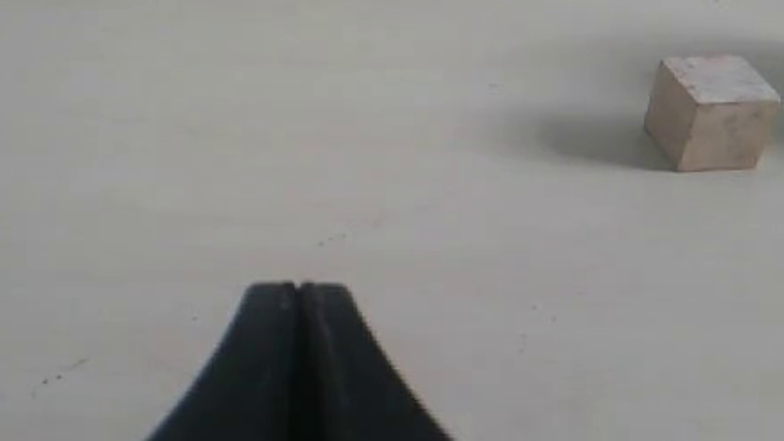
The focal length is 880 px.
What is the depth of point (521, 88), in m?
0.48
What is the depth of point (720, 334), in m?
0.34
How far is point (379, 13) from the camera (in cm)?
54.5
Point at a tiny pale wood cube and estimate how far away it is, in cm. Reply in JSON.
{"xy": [713, 110], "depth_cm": 39.9}
